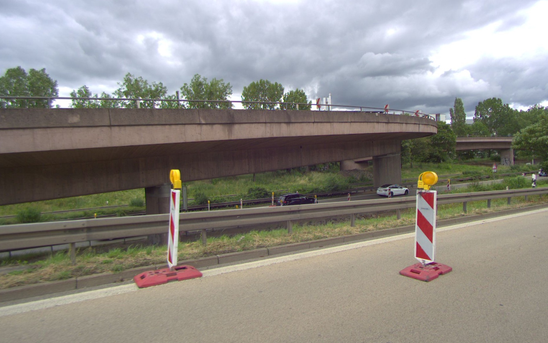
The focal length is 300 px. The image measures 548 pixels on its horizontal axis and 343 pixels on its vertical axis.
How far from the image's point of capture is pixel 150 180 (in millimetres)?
14495

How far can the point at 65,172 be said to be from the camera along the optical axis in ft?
41.6

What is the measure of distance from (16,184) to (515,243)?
1619cm

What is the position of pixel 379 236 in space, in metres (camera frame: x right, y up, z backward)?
(2.49, -1.48, -7.20)

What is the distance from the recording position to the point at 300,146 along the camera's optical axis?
2026 cm

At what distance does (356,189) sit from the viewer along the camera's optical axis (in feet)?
137

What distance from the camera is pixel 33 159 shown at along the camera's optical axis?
11040mm

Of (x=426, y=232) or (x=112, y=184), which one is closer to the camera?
(x=426, y=232)

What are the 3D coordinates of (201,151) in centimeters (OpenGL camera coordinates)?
(-377, 101, -1593)

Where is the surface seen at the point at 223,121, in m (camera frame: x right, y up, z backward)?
(-2.02, 1.91, -12.11)

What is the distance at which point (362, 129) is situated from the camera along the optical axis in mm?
18031

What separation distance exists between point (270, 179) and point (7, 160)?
154ft

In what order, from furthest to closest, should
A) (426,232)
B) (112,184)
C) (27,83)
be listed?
1. (27,83)
2. (112,184)
3. (426,232)

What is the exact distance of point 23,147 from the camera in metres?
8.79

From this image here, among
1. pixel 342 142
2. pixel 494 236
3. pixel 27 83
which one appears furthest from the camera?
pixel 27 83

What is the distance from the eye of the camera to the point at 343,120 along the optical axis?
1670 cm

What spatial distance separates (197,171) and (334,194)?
25947 millimetres

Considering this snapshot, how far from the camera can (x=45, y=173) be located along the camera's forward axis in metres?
12.3

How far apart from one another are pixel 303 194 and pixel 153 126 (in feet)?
94.4

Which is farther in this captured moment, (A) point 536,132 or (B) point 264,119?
(A) point 536,132

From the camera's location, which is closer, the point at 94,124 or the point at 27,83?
the point at 94,124

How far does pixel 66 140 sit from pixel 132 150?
2989mm

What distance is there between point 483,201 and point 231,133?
11.4 m
